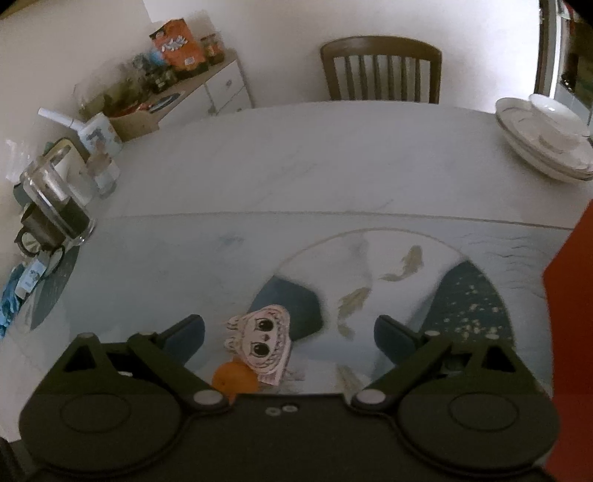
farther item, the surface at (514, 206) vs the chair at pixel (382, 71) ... The chair at pixel (382, 71).
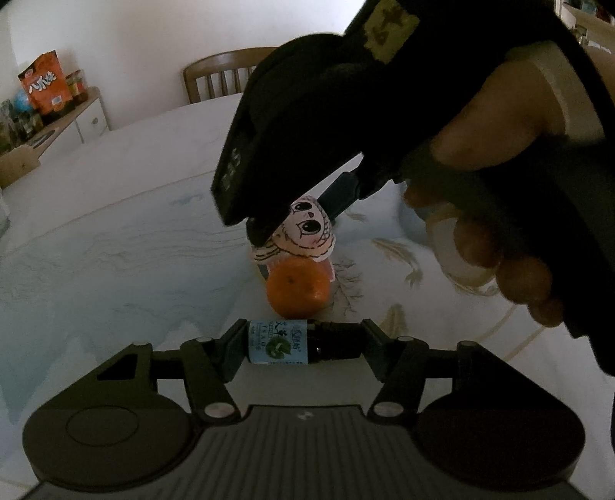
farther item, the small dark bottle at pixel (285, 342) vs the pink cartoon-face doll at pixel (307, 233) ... The pink cartoon-face doll.
